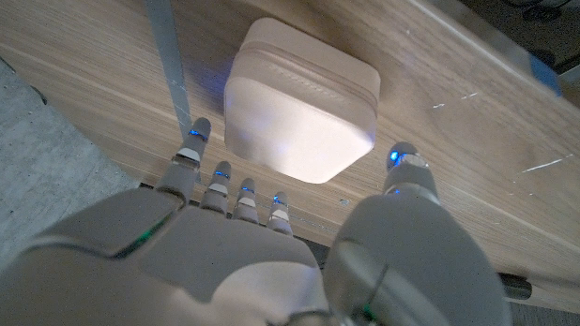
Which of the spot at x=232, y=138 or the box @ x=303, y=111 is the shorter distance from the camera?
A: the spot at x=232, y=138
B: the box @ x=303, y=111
B
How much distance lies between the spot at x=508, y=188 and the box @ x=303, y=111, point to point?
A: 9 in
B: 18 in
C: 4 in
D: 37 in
A
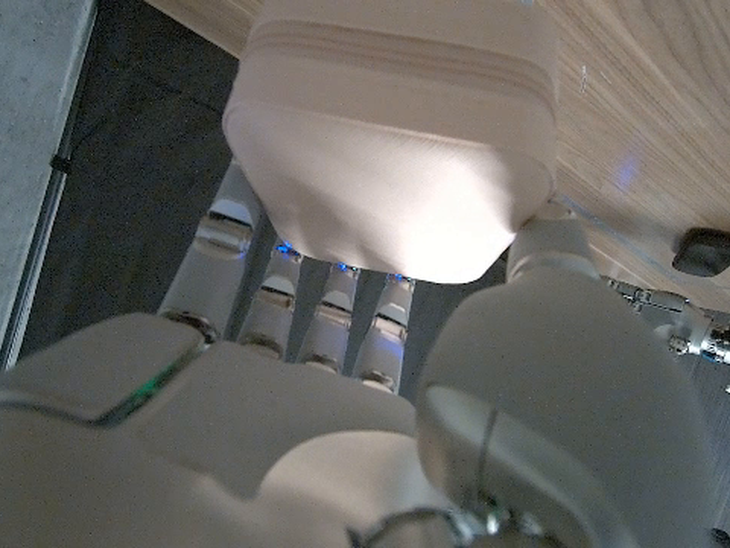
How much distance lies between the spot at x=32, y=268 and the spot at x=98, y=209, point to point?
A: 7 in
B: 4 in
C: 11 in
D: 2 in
A
